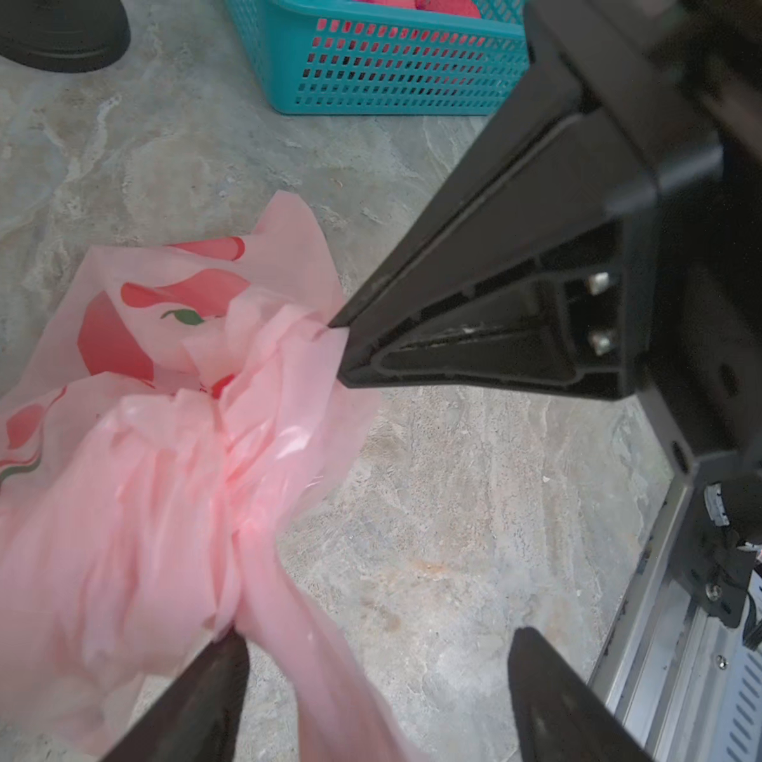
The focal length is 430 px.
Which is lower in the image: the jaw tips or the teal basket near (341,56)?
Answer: the jaw tips
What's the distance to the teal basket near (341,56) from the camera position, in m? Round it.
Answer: around 0.34 m
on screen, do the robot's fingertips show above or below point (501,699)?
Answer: above
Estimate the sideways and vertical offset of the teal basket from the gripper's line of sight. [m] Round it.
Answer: 0.03 m to the left / 0.16 m up
